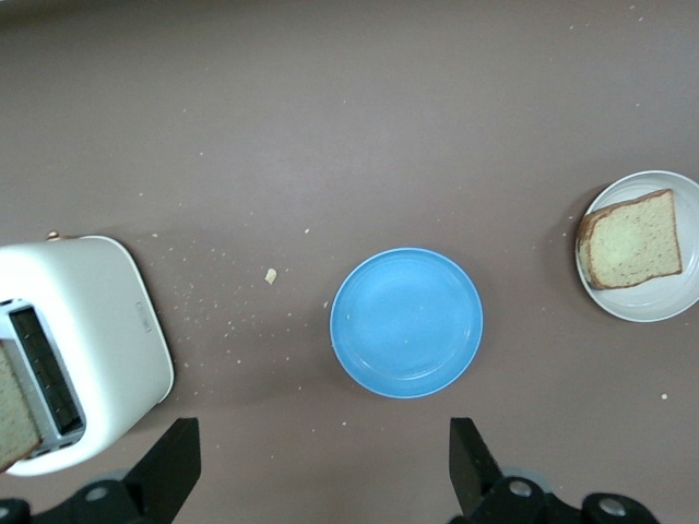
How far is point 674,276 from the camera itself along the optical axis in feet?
1.86

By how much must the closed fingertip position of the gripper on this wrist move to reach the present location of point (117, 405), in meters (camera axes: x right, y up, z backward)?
(-0.224, -0.076, -0.253)

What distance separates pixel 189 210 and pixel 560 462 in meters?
0.62

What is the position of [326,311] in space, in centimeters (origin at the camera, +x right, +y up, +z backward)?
(-3.6, -6.0, -56.4)

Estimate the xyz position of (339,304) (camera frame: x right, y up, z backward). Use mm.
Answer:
(-18, -48, -549)

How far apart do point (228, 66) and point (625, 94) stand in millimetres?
515

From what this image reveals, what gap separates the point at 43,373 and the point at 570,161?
2.155ft

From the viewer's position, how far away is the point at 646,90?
55.1cm

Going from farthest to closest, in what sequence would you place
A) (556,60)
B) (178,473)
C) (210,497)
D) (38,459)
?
(210,497) → (556,60) → (38,459) → (178,473)

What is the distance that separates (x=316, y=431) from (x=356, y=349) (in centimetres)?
13.0

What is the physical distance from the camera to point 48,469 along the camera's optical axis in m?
0.40

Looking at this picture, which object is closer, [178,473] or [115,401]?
[178,473]

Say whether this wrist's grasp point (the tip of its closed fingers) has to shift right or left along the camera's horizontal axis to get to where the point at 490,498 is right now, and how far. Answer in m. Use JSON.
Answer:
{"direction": "right", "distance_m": 0.043}

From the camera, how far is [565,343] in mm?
581

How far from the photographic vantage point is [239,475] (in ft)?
1.91

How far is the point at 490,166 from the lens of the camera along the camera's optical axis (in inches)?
21.78

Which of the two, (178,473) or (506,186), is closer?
(178,473)

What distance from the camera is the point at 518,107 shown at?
1.795 feet

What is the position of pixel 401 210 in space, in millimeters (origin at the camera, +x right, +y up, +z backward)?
(63, 74, -554)

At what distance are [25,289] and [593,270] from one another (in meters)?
0.62

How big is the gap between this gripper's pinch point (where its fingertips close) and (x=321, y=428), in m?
0.45

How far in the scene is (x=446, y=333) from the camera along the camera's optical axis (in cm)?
56.5

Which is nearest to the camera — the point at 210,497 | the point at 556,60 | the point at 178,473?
the point at 178,473

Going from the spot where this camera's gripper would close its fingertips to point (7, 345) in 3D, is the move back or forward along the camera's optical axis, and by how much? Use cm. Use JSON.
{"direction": "forward", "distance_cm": 23.0}

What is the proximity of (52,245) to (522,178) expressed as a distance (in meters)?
0.55

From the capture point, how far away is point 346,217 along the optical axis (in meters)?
0.55

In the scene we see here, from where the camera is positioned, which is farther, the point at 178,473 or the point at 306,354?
the point at 306,354
